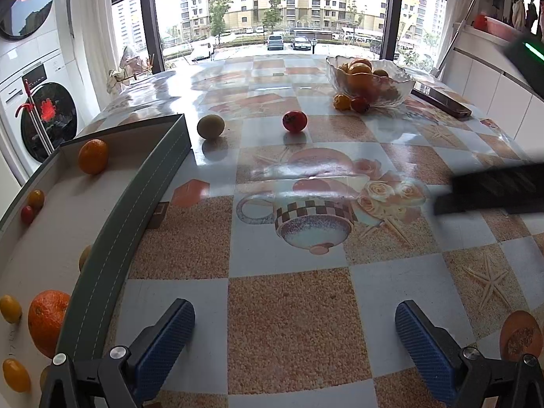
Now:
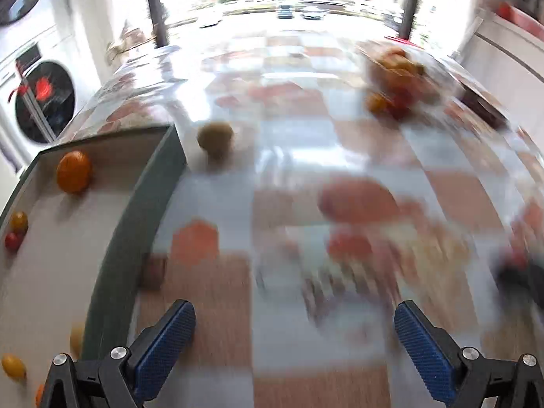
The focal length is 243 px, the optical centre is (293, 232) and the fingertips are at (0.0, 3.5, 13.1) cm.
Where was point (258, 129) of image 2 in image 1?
[244, 124]
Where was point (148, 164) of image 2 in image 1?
[158, 145]
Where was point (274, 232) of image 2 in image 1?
[253, 183]
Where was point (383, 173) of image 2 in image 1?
[344, 147]
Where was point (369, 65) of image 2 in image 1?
[335, 73]
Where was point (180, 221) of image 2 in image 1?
[179, 182]
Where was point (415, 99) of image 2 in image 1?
[375, 96]
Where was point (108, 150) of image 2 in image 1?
[123, 140]
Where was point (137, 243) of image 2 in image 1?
[143, 197]
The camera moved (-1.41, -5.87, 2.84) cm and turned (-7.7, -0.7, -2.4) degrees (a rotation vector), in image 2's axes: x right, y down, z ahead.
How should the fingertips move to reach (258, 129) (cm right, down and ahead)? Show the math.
In image 1: (244, 124)
Lens distortion: too large to triangulate
Estimated depth ≈ 18.5 cm
Right of the camera ≈ -2.9 cm
Down from the camera ≈ -8.4 cm
Offset = (right, down, depth) − fingertips = (-2.9, -8.4, 18.5) − (0.0, 3.5, 13.1) = (-2.9, -11.9, 5.4) cm
Would closing now pinch that exact spot? no
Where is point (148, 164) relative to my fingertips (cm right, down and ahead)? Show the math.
In image 1: (158, 145)
Lens distortion: too large to triangulate
Estimated depth ≈ 11.5 cm
Right of the camera ≈ -8.2 cm
Down from the camera ≈ -3.8 cm
Offset = (right, down, depth) − fingertips = (-8.2, -3.8, 11.5) − (0.0, 3.5, 13.1) = (-8.2, -7.3, -1.6) cm
Would closing now pinch that exact spot? no
